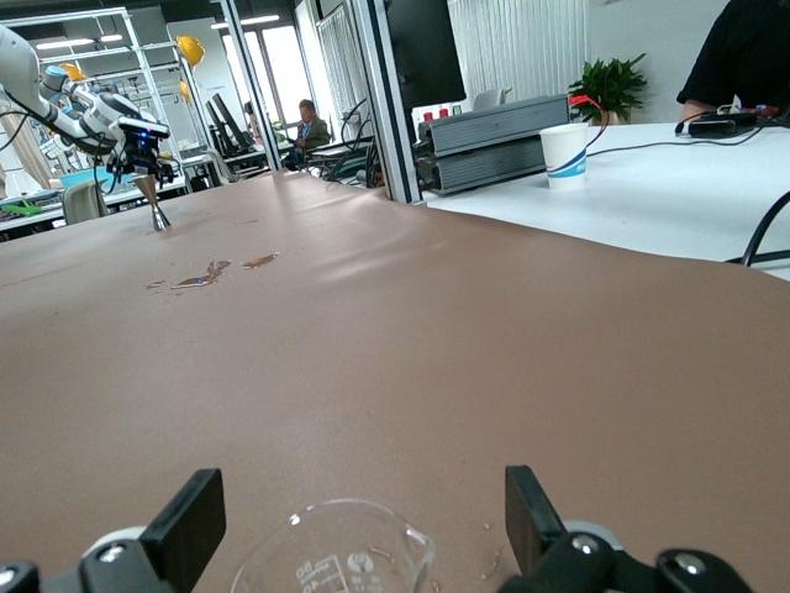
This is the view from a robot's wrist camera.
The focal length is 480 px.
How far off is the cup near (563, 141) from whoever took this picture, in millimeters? Looks like 673 mm.
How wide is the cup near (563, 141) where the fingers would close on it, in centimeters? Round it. 6 cm or so.
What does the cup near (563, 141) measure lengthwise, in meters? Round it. I'd guess 0.09 m.
